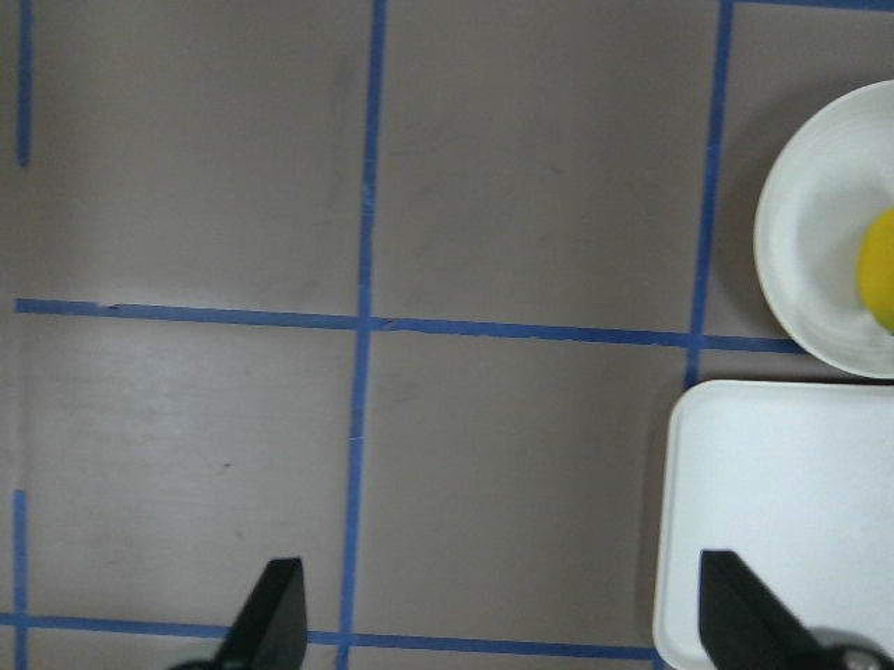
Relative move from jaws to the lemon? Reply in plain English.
Measured from the fingertips in the gripper frame, the lemon lies 27 cm right, 6 cm up and 29 cm forward.
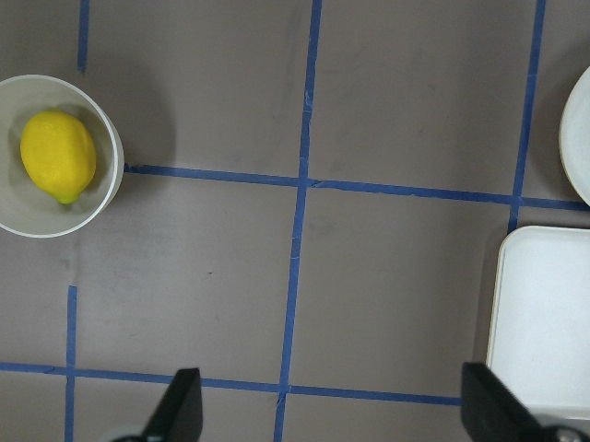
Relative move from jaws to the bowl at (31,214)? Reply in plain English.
Measured from the fingertips in the gripper frame, the bowl at (31,214) lies 28 cm left, 3 cm up and 28 cm forward.
